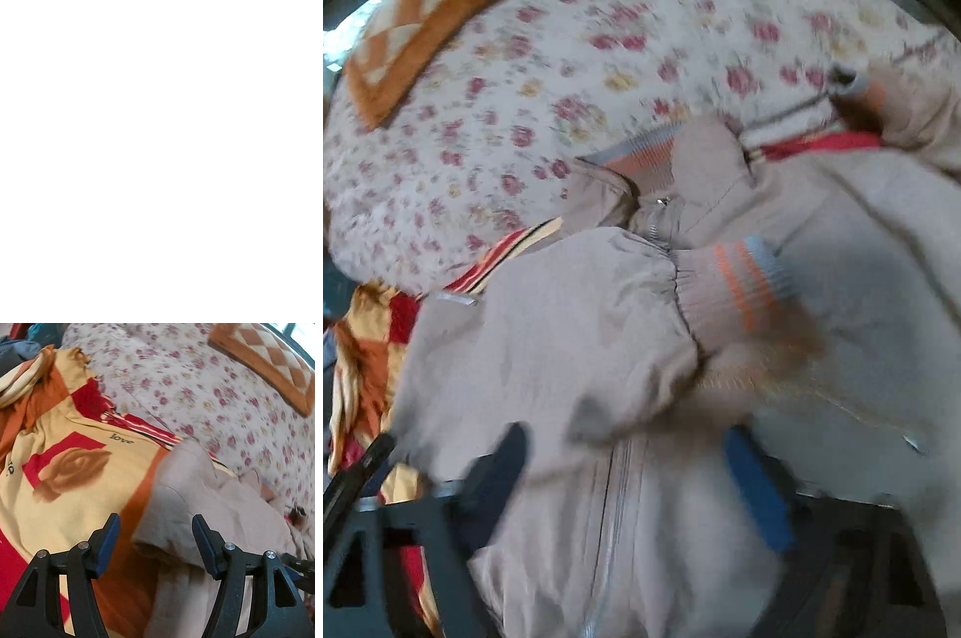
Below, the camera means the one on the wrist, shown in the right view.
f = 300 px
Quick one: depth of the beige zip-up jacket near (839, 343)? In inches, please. 4
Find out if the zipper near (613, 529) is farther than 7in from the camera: No.
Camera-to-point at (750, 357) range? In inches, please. 5
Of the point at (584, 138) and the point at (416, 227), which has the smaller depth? point at (584, 138)
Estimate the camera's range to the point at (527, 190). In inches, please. 12
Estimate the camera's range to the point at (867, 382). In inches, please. 4
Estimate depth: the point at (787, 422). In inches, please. 4
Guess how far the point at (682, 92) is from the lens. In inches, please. 8
